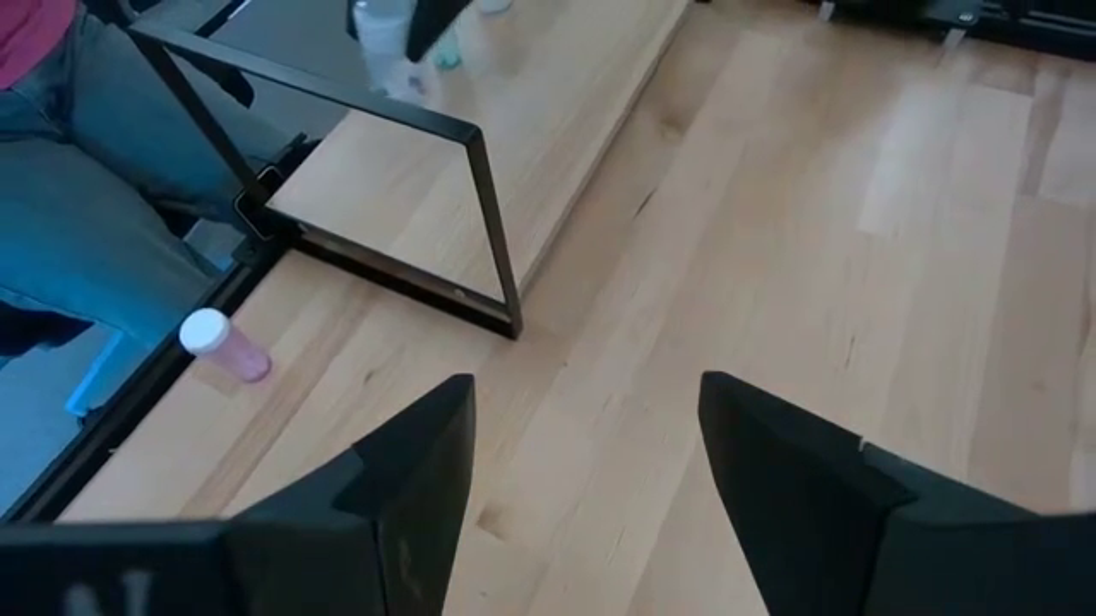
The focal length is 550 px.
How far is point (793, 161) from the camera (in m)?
0.43
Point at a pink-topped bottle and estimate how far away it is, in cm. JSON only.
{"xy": [211, 336], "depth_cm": 32.3}
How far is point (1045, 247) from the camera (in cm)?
37.7
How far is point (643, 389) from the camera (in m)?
0.35
